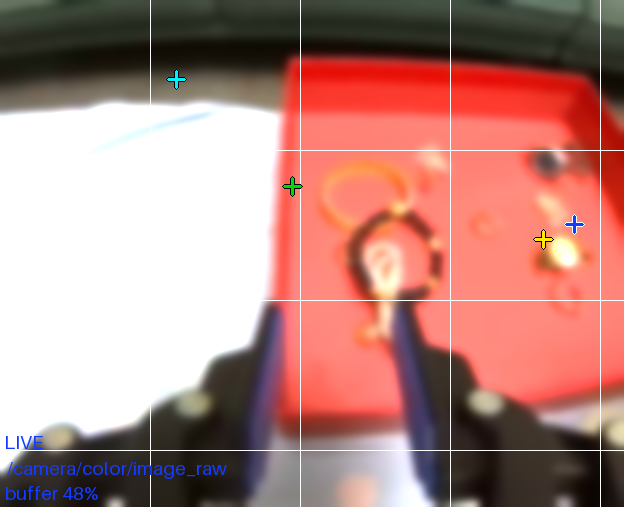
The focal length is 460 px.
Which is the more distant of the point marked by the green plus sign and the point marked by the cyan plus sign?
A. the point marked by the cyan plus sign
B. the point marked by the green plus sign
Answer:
A
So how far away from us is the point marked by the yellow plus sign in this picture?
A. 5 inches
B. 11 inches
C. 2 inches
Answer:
B
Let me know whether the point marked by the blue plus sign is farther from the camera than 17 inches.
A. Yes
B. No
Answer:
B
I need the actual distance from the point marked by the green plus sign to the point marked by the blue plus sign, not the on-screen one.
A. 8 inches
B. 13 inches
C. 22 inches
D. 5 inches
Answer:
A
